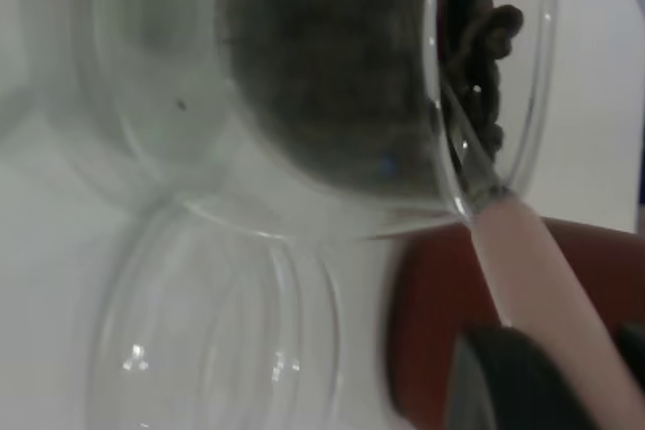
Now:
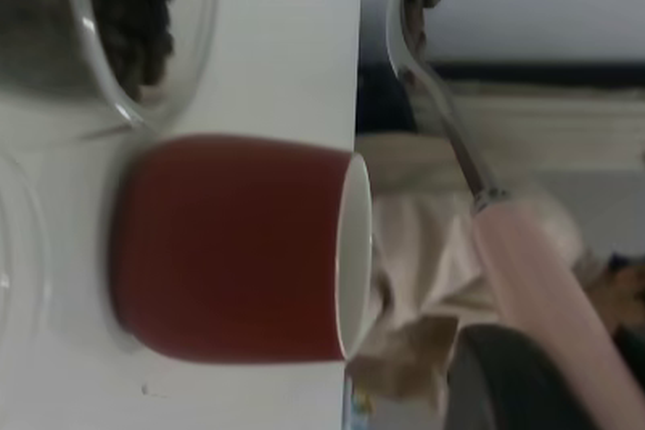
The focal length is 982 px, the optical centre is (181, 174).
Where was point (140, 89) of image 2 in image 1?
[469, 183]
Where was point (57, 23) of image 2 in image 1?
[403, 120]
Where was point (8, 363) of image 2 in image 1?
out of view
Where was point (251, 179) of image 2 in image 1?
hidden
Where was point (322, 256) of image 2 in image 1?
hidden
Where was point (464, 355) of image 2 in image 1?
on the gripper
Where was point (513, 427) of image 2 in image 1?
on the gripper
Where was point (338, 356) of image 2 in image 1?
out of view
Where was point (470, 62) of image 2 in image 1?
out of view
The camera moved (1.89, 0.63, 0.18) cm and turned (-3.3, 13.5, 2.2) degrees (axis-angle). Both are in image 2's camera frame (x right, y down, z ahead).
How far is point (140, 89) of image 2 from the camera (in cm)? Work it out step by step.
Same point in image 1: (469, 183)
Lens distortion: small
Corrected for the turn = (469, 183) rotated by (3.3, -13.5, -2.2) degrees = (229, 121)
Disparity in x = 229 - 140 = 89 px
Pixels from centre = 229 - 181 = 48 px
Depth = (focal length * move right - pixels from centre * move ahead) / disparity = (982 * 1.89 - 48 * 0.18) / 89 = (1855.98 - 8.64) / 89 = 1847.34 / 89 = 20.8 cm
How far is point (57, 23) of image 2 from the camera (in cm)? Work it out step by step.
Same point in image 1: (403, 120)
Lens distortion: small
Corrected for the turn = (403, 120) rotated by (3.3, -13.5, -2.2) degrees = (165, 61)
Disparity in x = 165 - 57 = 108 px
Pixels from centre = 165 - 181 = -16 px
Depth = (focal length * move right - pixels from centre * move ahead) / disparity = (982 * 1.89 - (-16) * 0.18) / 108 = (1855.98 - (-2.88)) / 108 = 1858.86 / 108 = 17.2 cm
